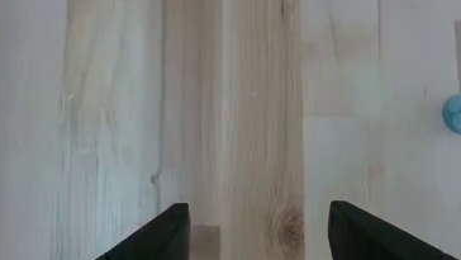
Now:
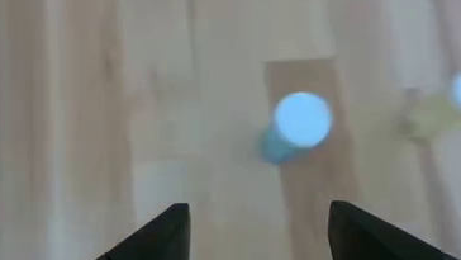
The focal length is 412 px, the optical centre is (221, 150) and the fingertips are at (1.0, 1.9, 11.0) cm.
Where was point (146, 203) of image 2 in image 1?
[315, 160]
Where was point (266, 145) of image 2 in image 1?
[450, 114]
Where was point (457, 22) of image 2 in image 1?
out of view
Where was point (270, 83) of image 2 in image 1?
[459, 44]
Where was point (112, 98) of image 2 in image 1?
[285, 44]
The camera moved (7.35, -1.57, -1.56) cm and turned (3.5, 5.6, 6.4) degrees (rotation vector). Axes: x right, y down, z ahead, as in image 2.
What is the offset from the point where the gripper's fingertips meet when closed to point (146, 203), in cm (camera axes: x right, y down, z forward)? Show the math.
Match in image 1: (315, 160)
Lens distortion: small
With the camera's turn undone = (315, 160) rotated by (-3.5, -5.6, -6.4) degrees = (276, 177)
Disparity in x = 276 - 146 = 130 px
Pixels from centre = 276 - 221 = 55 px
Depth = (focal length * move right - pixels from centre * move ahead) / disparity = (412 * 7.35 - 55 * (-1.56)) / 130 = (3028.2 - (-85.8)) / 130 = 3114 / 130 = 24.0 cm
Right of the camera = (x - centre x) * depth / focal length = (146 - 221) * 24.0 / 412 = -4.4 cm
Down from the camera = (y - centre y) * depth / focal length = (203 - 150) * 24.0 / 412 = 3.1 cm
From the fingertips = (right, down, depth) - fingertips = (-4.4, 3.1, 24.0) - (1.0, 1.9, 11.0) = (-5.4, 1.2, 13.0) cm
Is that point where the fingertips would close? no
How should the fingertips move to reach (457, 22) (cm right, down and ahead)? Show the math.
Match in image 1: out of view, so can't triangulate
Depth ≈ 28.3 cm
Right of the camera ≈ 16.4 cm
Down from the camera ≈ -8.9 cm
From the fingertips = (right, down, depth) - fingertips = (16.4, -8.9, 28.3) - (1.0, 1.9, 11.0) = (15.4, -10.8, 17.3) cm
Is that point where the fingertips would close? no
